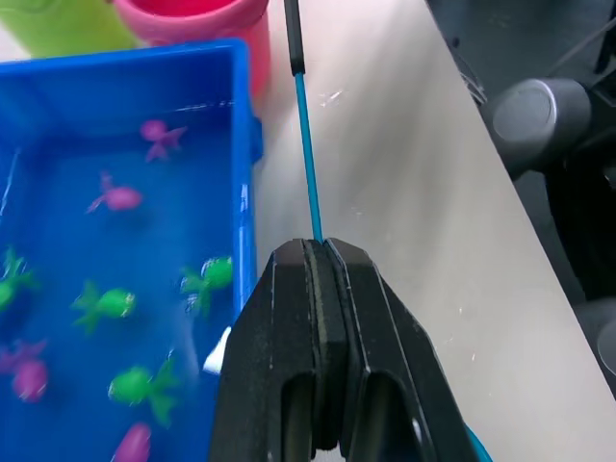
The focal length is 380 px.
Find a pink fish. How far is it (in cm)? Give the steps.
Location: (152, 130)
Opposite edges: (162, 121), (167, 157)
Apparent span = √((167 − 162)² + (157 − 121)²) = 36 px
Real span ≈ 2.6 cm
Depth = focal length × real span / apparent span = 380 × 2.6 / 36 = 27.4 cm
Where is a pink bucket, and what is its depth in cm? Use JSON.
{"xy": [159, 21], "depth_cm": 24.7}
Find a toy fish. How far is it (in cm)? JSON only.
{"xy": [116, 303], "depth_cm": 22.6}
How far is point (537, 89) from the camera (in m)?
0.38
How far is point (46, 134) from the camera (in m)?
0.28
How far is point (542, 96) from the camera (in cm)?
37.1
